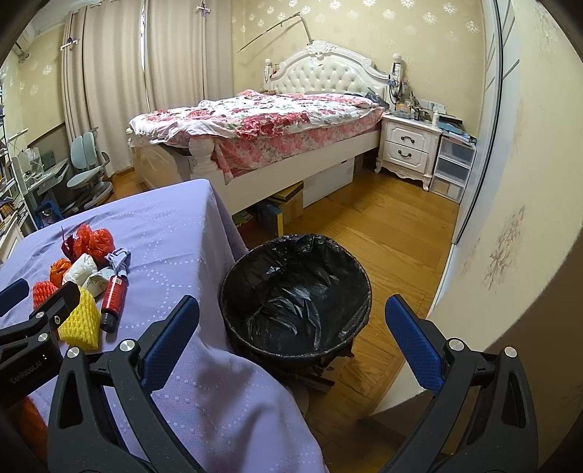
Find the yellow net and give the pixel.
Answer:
(81, 321)

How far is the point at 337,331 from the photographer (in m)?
0.350

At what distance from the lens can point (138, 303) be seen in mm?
203

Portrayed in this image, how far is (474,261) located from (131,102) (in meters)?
3.270

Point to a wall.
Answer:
(512, 236)

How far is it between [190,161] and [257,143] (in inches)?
12.85

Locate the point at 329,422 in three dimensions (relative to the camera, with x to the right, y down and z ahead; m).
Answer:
(0.115, 0.571, 0.510)

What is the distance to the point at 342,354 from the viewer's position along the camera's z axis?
1.102 feet

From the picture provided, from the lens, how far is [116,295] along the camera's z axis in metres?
0.193

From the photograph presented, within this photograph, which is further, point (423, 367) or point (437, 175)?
point (437, 175)

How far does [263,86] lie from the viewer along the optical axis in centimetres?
273.7

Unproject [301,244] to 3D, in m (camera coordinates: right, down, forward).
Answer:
(0.021, 0.017, 0.464)

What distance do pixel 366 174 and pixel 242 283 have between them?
175.7cm

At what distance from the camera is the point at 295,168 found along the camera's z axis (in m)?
1.144

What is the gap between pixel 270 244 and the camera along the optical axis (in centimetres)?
47.4

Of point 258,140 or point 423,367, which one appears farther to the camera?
point 258,140

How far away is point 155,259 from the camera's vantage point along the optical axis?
25.7 cm

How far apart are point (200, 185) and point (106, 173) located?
2764mm

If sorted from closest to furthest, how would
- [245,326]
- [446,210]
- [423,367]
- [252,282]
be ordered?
[423,367], [245,326], [252,282], [446,210]

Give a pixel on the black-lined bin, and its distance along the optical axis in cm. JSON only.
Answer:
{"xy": [296, 291], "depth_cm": 46.8}

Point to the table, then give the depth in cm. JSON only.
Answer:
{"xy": [175, 225], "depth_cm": 31.5}
